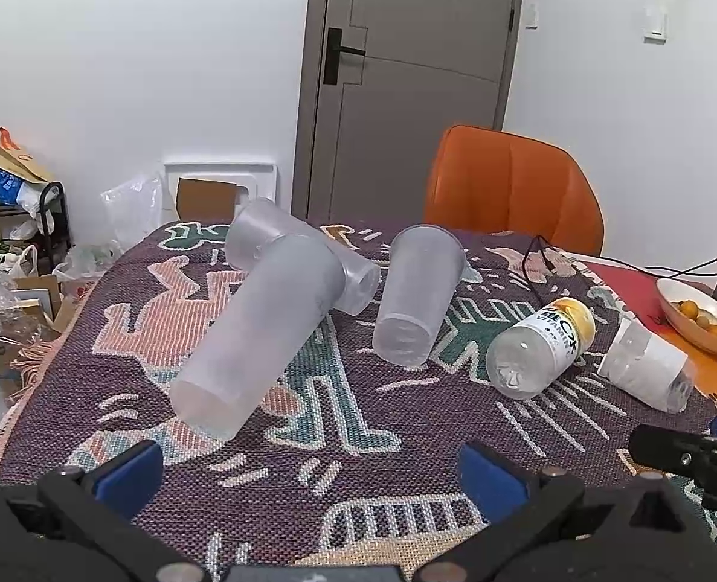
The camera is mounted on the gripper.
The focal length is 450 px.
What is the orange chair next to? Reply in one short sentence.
The orange chair is next to the table with the patterned cloth.
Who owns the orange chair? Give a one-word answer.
Unknown
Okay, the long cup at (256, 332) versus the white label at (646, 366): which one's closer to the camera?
The long cup is closer.
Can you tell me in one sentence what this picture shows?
Several frosted plastic cups and a clear bottle lie on a table covered with a colorful woven cloth, with a grey door and an orange chair behind it and gripper fingers in the foreground.
